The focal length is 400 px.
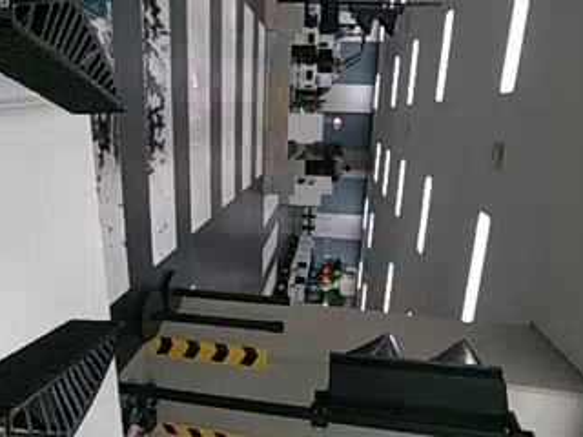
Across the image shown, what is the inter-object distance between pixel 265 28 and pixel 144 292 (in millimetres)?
4819

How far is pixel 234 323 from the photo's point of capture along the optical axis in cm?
244.0

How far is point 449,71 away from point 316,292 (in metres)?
6.74

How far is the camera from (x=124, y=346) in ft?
7.36

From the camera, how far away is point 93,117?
1797 mm

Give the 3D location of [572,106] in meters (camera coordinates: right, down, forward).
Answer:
(1.897, -0.759, 2.771)

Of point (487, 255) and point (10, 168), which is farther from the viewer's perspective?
point (487, 255)

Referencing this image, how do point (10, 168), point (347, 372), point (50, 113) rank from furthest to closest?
point (347, 372) > point (50, 113) > point (10, 168)

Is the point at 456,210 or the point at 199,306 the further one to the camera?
the point at 456,210

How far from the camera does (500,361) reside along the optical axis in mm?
2597

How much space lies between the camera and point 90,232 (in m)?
0.60

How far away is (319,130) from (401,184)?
7.056 ft

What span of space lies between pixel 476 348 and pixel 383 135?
9124mm

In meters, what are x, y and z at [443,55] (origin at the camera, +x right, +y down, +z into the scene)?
(2.217, -2.392, 5.894)

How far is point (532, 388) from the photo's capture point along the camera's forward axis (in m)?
2.36

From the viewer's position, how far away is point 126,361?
7.461 feet

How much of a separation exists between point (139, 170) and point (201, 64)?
137.9 cm

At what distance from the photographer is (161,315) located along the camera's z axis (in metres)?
2.50

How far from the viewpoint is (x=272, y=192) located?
6885 millimetres

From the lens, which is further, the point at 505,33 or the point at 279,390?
the point at 505,33

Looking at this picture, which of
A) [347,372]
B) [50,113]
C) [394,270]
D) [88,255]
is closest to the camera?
[50,113]

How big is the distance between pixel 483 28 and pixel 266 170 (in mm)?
3678

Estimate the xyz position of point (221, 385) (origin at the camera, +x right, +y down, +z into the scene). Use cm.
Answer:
(-46.6, 110.5, 258.6)
